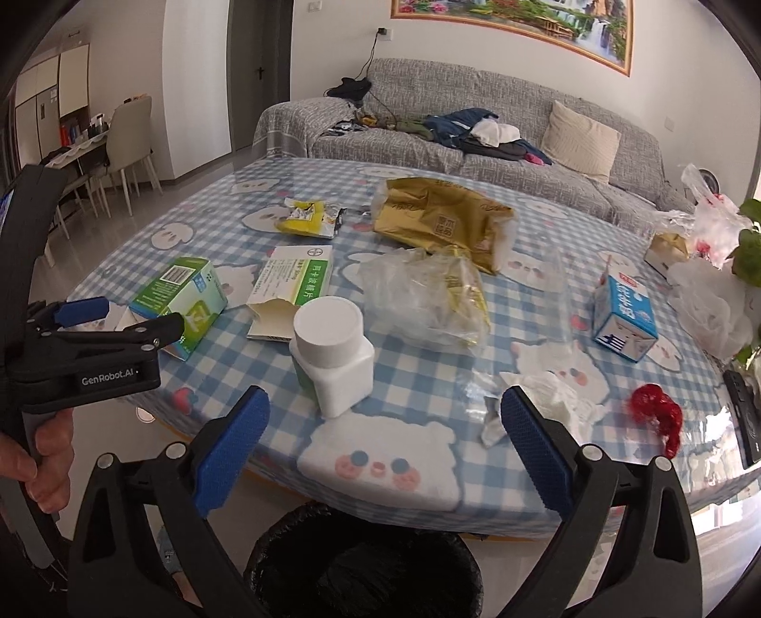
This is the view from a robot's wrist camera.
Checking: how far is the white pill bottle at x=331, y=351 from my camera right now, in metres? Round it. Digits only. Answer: 0.14
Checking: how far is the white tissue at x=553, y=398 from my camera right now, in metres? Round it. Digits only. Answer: 0.17
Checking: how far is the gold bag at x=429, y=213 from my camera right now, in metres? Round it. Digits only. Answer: 0.33
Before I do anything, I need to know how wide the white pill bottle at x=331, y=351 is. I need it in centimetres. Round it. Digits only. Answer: 5
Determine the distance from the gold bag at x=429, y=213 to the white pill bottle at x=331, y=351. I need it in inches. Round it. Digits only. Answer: 10
